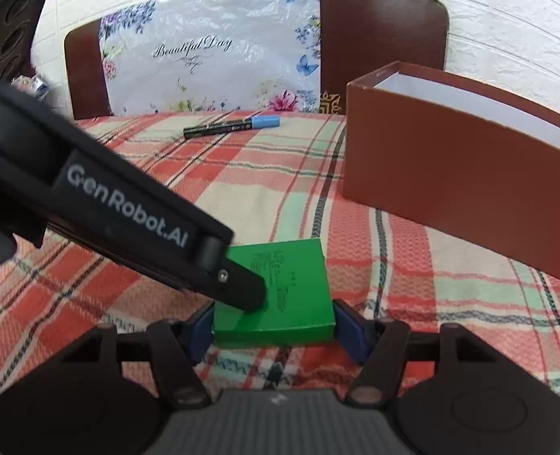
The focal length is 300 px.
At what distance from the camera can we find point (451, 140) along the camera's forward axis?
178 mm

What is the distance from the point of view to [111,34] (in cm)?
47.1

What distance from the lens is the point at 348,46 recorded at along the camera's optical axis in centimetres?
41.0

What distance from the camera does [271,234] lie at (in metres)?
0.222

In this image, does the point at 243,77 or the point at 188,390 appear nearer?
the point at 188,390

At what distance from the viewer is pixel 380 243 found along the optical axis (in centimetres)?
21.0

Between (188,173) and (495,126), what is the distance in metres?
0.284

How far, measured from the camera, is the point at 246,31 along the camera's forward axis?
433 mm

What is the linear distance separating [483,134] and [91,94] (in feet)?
2.530

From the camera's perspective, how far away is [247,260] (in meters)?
0.139

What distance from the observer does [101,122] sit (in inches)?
21.21

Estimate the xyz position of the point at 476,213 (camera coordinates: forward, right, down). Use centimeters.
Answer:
(19.7, 15.3, -1.2)

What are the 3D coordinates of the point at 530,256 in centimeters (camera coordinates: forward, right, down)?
(18.2, 20.7, 2.1)

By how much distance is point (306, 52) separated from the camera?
1.424 feet

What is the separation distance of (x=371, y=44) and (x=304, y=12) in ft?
0.391

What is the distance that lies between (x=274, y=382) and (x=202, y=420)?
0.090 metres

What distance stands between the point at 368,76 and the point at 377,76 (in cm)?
2.9

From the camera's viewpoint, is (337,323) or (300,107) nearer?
(337,323)

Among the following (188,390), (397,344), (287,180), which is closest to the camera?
(188,390)

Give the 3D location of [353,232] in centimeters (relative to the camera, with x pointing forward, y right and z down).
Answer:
(22.2, 5.5, 0.4)

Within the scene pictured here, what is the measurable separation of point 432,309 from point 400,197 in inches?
4.10

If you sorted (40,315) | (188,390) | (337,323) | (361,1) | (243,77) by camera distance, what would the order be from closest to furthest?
(188,390) → (337,323) → (40,315) → (361,1) → (243,77)

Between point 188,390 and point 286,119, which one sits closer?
point 188,390
